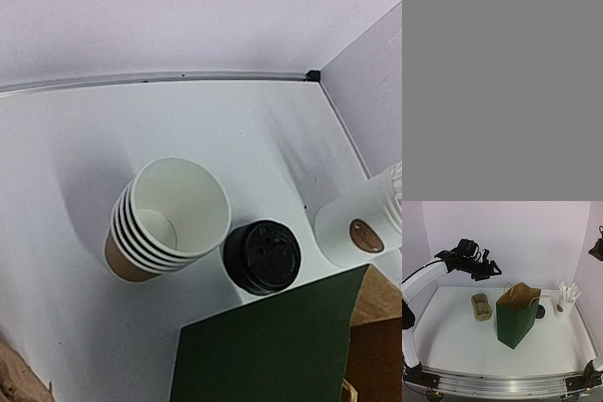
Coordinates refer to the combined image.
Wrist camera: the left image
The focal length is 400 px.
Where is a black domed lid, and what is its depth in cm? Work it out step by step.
Position in the image: (261, 256)
Edges: (224, 267), (299, 249)
Span in the image = √((299 − 224)² + (267 − 249)²) = 77 px
Real span ≈ 9.6 cm
Depth = focal length × real span ÷ span in the image = 400 × 9.6 ÷ 77 = 49.9 cm
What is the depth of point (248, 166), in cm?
56.0
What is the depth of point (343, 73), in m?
0.73
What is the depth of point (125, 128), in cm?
46.8
